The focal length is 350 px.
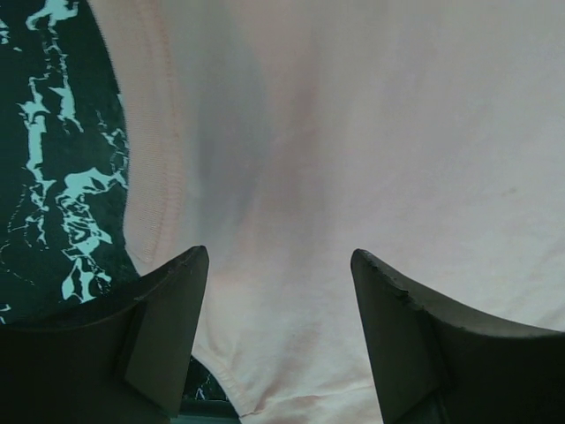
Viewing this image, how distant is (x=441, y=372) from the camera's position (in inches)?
2.70

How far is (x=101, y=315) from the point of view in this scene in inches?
3.02

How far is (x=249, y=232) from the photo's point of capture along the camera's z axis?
195 millimetres

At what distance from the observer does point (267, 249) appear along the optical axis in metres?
0.201

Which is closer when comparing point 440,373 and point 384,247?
point 440,373

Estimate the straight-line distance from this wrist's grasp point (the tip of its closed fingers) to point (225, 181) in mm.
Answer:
58

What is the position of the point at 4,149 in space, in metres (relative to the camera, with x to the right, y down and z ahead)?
(-0.137, -0.032, 0.168)

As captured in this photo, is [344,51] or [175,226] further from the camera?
[175,226]

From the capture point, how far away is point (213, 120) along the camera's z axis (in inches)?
6.73

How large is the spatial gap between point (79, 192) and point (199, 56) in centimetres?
9.4

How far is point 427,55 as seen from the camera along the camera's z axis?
6.61 inches

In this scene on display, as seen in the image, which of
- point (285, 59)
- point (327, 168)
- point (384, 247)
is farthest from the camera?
point (384, 247)

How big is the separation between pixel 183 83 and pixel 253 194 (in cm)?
6.5

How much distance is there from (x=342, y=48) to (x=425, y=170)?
0.080 meters

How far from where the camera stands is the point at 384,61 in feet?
0.549

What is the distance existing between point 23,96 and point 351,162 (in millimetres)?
163

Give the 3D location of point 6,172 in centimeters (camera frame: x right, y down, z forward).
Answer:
(-14.0, -2.2, 17.2)

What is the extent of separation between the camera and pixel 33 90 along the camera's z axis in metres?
0.159

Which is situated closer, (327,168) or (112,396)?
(112,396)

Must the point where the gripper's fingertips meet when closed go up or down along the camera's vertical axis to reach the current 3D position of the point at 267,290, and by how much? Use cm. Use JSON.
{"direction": "down", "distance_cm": 2.6}

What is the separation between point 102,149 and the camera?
6.76 inches

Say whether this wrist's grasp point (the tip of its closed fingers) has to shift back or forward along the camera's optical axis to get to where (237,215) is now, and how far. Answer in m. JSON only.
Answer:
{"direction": "forward", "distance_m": 0.042}

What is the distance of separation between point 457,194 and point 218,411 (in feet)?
0.719

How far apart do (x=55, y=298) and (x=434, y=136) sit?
9.25 inches

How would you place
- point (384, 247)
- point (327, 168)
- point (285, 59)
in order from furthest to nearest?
point (384, 247) > point (327, 168) > point (285, 59)

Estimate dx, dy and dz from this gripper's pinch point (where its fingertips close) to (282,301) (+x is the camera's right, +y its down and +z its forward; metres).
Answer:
(0.001, 0.035, 0.066)

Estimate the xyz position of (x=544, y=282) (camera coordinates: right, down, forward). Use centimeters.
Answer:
(17.4, 4.5, 22.7)
